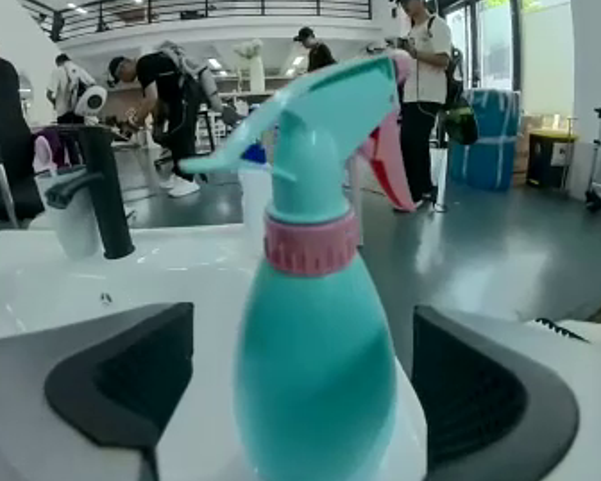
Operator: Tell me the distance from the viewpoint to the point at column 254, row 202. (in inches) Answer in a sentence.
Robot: The distance from the camera to the point at column 254, row 202 is 12.3 in.
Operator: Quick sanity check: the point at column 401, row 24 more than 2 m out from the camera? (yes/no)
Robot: Yes
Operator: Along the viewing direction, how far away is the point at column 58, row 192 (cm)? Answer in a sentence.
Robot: Relative to the camera, the point at column 58, row 192 sits at a depth of 21.9 cm.
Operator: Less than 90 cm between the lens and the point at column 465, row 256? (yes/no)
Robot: No
